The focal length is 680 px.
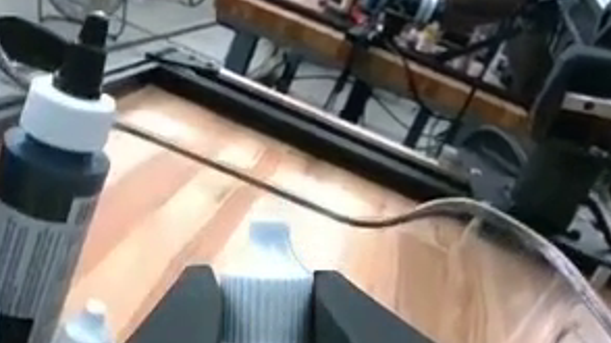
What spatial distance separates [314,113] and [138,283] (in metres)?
0.38

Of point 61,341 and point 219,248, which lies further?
point 219,248

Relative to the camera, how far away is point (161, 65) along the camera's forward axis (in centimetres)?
63.6

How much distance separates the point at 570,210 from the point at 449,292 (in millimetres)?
175

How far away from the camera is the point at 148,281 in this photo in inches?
13.09

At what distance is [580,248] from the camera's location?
59.0 cm

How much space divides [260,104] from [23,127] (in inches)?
18.21

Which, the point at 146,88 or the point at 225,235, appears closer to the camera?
the point at 225,235

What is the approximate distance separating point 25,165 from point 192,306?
0.12 m

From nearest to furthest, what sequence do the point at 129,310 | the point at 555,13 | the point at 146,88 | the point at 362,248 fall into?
the point at 129,310, the point at 362,248, the point at 146,88, the point at 555,13

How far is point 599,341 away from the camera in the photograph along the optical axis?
494mm

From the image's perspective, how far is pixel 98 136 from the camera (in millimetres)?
199

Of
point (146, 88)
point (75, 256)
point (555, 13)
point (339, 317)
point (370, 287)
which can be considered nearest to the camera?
point (339, 317)

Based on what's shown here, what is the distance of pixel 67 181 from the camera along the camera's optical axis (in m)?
0.19

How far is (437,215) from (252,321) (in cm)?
52.4

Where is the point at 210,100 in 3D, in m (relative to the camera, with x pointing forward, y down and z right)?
(0.644, -0.068, -0.093)

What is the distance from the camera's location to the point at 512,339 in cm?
44.3

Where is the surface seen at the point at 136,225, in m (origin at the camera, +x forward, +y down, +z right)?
(0.382, 0.031, -0.099)

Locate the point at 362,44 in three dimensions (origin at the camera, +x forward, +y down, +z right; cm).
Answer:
(143.6, -26.3, 11.3)

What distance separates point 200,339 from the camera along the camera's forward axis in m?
0.08

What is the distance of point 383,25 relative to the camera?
1485mm

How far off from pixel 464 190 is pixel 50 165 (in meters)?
0.49

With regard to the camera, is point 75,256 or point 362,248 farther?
point 362,248
